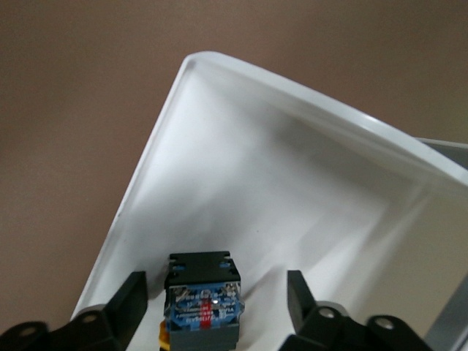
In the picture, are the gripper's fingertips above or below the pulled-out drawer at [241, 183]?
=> Below.
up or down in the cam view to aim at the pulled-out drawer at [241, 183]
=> Up.
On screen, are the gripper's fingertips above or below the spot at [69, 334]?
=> Above.
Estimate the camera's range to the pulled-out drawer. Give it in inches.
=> 5.8 in.
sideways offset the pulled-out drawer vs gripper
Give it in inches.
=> Right: 0.5 in.
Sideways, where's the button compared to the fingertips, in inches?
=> Left: 0.2 in.
